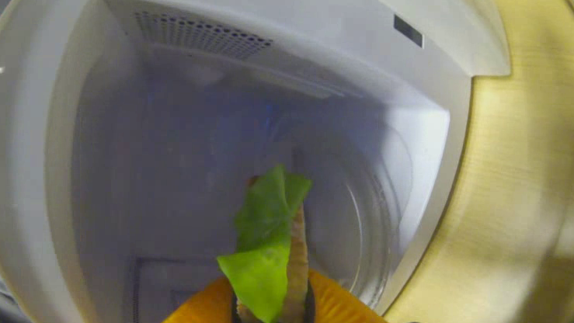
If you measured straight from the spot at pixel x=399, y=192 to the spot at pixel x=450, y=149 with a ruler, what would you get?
approximately 47 millimetres
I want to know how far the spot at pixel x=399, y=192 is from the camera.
approximately 150 millimetres
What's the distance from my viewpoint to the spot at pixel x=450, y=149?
approximately 133 millimetres
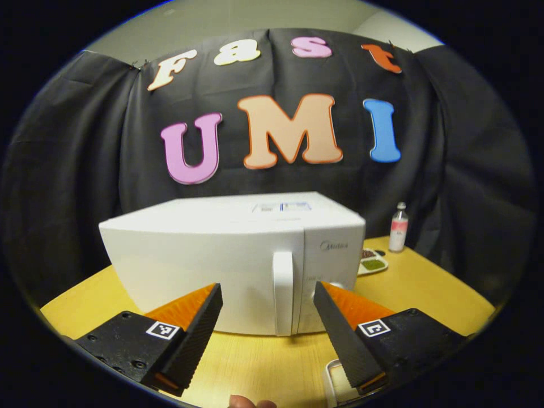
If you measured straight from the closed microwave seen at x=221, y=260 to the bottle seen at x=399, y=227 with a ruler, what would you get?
approximately 567 millimetres
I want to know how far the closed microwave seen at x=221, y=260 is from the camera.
approximately 200 millimetres
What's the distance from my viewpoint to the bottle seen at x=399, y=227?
approximately 491 millimetres
